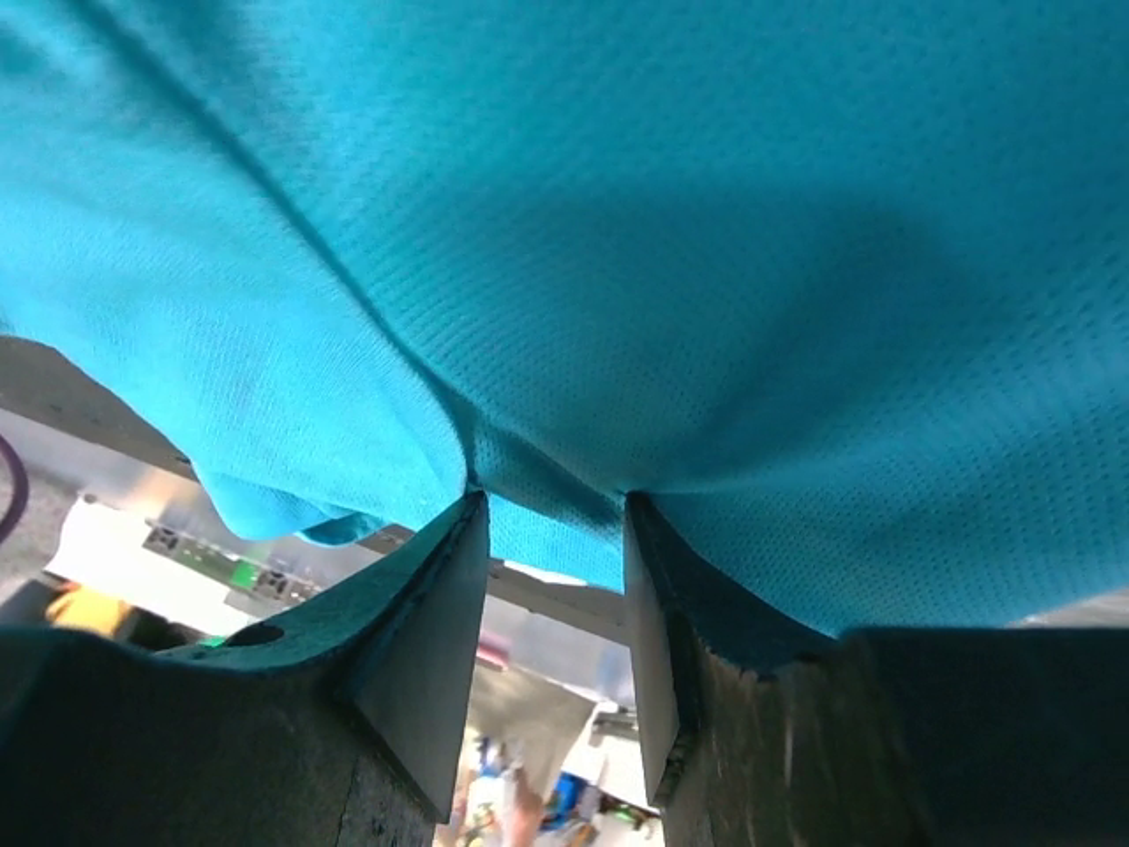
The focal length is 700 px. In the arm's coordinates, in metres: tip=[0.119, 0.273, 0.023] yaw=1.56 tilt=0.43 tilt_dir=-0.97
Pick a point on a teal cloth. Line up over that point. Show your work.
Teal cloth: at (766, 265)
Spot straight below the gripper: (554, 505)
Gap right in the image: about 0.024 m
Gap up in the image: about 0.070 m
Image right, in the arm's axes = (cos(yaw), sin(yaw)) = (cos(1.56), sin(1.56)) = (0.011, 1.000)
Image up, in the arm's axes = (-sin(yaw), cos(yaw)) = (-1.000, 0.011)
Move = gap right * image right + gap up * image up = 0.024 * (0.011, 1.000) + 0.070 * (-1.000, 0.011) = (-0.070, 0.025) m
Goal = tip + move = (0.119, 0.273) + (-0.070, 0.025) = (0.049, 0.298) m
Length of the move = sqrt((-0.070)^2 + 0.025^2) = 0.074 m
Already lined up (within 0.02 m)? 0.074 >= 0.02, so no
